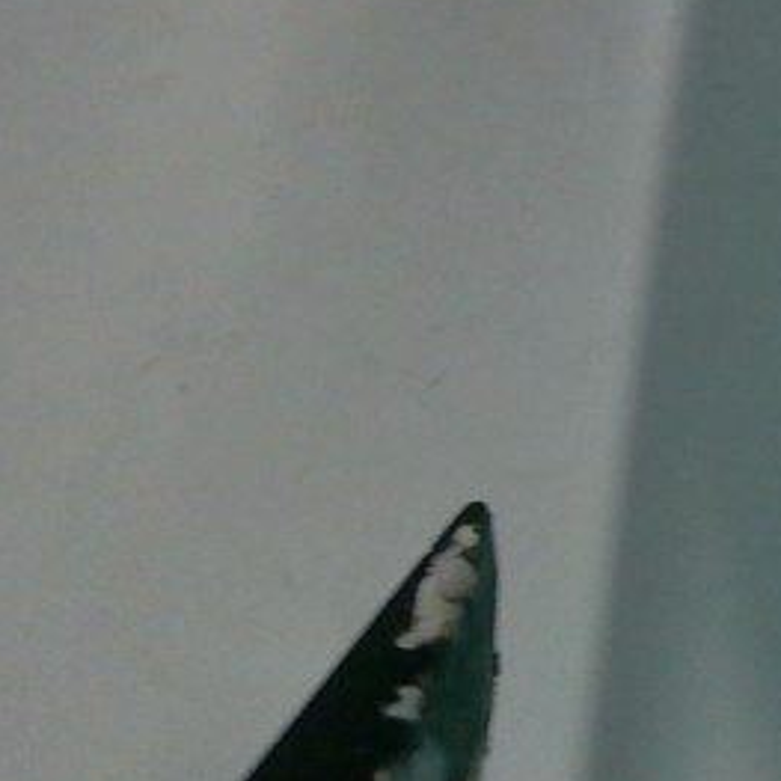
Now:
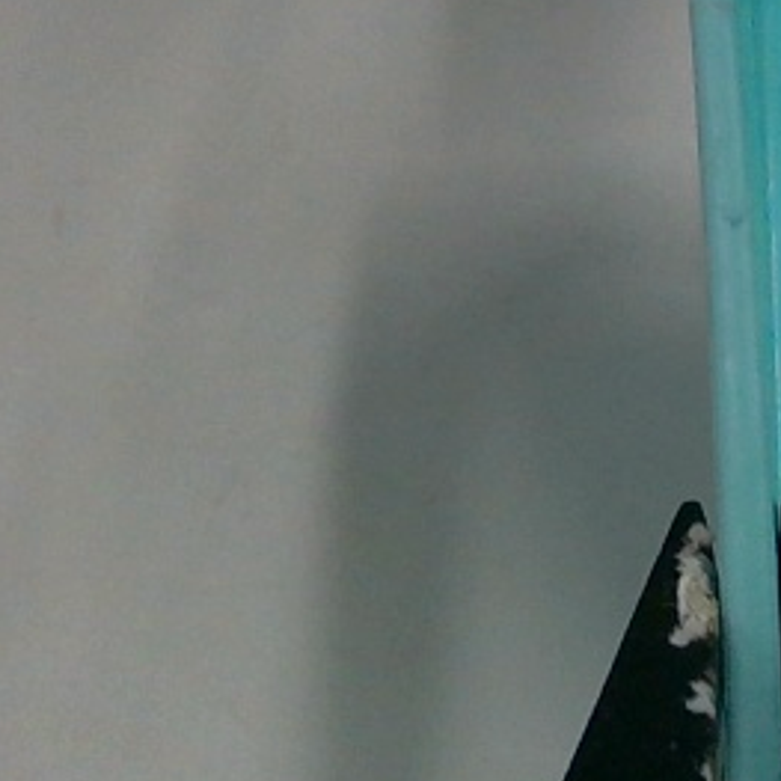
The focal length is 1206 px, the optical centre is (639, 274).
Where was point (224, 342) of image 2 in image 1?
[70, 131]
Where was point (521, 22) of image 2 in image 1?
out of view
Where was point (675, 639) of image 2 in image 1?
on the gripper
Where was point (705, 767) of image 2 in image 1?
on the gripper
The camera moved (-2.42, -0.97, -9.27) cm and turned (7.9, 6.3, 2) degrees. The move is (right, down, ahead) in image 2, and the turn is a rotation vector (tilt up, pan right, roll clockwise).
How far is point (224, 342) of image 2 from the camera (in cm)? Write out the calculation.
Same point in image 1: (70, 131)
Lens distortion: small
Without the rotation = (70, 131) rotated by (-7.9, -6.3, -2) degrees = (-100, 318)
Disparity in x = -100 − 224 = -324 px
Pixels from centre = -100 − 639 = -739 px
Depth = (focal length × move right − pixels from centre × move ahead) / disparity = (1206 × (-2.42) − (-739) × (-9.27)) / (-324) = (-2918.52 − 6850.53) / (-324) = -9769.05 / (-324) = 30.2 cm
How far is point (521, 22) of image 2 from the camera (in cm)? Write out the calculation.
Same point in image 1: out of view, so can't triangulate
Estimated depth ≈ 36.1 cm
